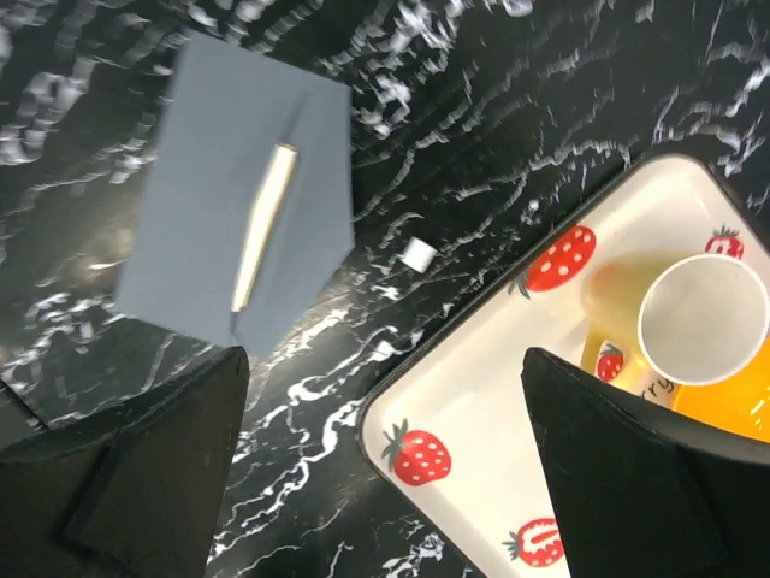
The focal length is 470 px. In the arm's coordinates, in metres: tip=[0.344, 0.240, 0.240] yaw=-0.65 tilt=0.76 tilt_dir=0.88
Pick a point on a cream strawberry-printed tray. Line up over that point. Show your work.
Cream strawberry-printed tray: at (445, 426)
Going straight down, the gripper lands at: (377, 287)
Error right in the picture ≈ 0.055 m
Error up in the picture ≈ -0.117 m
Picture right, in the arm's axes = (cos(yaw), sin(yaw)) = (cos(-0.65), sin(-0.65)) = (0.796, -0.605)
Picture up, in the arm's axes = (-sin(yaw), cos(yaw)) = (0.605, 0.796)
Move = error right * picture right + error up * picture up = 0.055 * (0.796, -0.605) + (-0.117) * (0.605, 0.796) = (-0.027, -0.126) m
New position = tip + move = (0.344, 0.240) + (-0.027, -0.126) = (0.317, 0.114) m
Length of the move = sqrt((-0.027)^2 + (-0.126)^2) = 0.129 m
Lined up to begin with (within 0.02 m)? 0.129 >= 0.02, so no
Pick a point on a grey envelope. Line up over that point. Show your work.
Grey envelope: at (242, 102)
Going straight down, the gripper lands at: (377, 287)
Error right in the picture ≈ -0.099 m
Error up in the picture ≈ 0.140 m
Picture right, in the arm's axes = (cos(yaw), sin(yaw)) = (cos(-0.65), sin(-0.65)) = (0.796, -0.605)
Picture up, in the arm's axes = (-sin(yaw), cos(yaw)) = (0.605, 0.796)
Move = error right * picture right + error up * picture up = -0.099 * (0.796, -0.605) + 0.140 * (0.605, 0.796) = (0.006, 0.171) m
New position = tip + move = (0.344, 0.240) + (0.006, 0.171) = (0.350, 0.411) m
Length of the move = sqrt(0.006^2 + 0.171^2) = 0.171 m
Lined up to begin with (within 0.02 m)? 0.171 >= 0.02, so no
